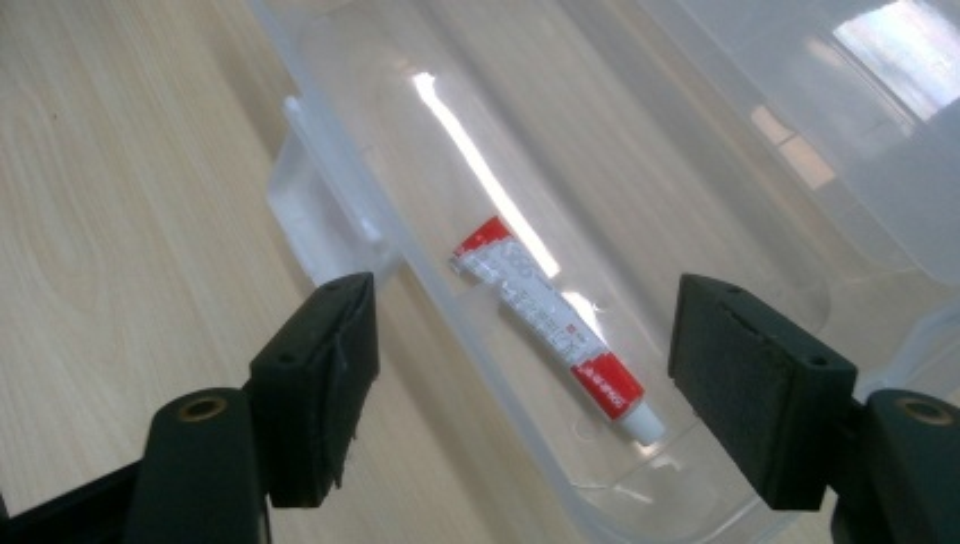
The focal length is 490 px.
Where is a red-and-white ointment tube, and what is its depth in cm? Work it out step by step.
Location: (492, 255)
Edges: (470, 235), (656, 440)
Size in the image = √((656 - 470)² + (440 - 235)²) = 277 px
True size ≈ 13.3 cm
Distance from the camera = focal length × true size / size in the image = 490 × 13.3 / 277 = 23.5 cm
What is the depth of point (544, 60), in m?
0.288
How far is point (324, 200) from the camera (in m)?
0.194
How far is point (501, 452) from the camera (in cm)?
23.2
